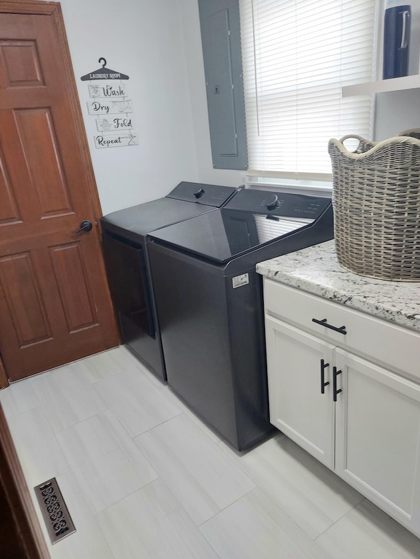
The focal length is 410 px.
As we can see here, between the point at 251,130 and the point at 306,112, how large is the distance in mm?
430

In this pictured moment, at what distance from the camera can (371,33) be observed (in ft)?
5.39

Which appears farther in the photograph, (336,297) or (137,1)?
(137,1)

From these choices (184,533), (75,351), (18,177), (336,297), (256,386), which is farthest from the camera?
(75,351)

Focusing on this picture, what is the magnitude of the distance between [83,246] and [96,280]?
0.81 ft

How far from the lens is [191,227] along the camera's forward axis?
2057 millimetres

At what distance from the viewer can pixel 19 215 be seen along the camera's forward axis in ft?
7.86

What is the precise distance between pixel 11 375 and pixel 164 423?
3.69 feet

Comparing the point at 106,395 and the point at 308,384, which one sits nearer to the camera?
the point at 308,384

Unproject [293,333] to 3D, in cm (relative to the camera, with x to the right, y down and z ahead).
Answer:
(31, 20, 153)

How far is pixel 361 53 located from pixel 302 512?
1.85m

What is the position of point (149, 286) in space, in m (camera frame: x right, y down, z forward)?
(-0.33, 0.04, 2.22)

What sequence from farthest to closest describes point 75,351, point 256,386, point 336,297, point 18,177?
point 75,351 → point 18,177 → point 256,386 → point 336,297

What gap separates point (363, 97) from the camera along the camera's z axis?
5.75 ft

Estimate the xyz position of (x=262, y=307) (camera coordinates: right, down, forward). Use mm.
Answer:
(217, 113, 1686)

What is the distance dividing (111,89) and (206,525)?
2.37 meters

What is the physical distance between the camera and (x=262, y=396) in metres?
1.82

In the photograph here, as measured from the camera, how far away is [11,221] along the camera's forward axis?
7.81 feet

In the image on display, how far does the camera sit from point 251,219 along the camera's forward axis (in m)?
2.00

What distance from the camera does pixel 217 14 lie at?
92.0 inches

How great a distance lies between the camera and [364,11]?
1646 mm

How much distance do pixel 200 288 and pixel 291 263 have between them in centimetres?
40

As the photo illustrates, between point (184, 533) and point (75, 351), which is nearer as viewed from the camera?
point (184, 533)
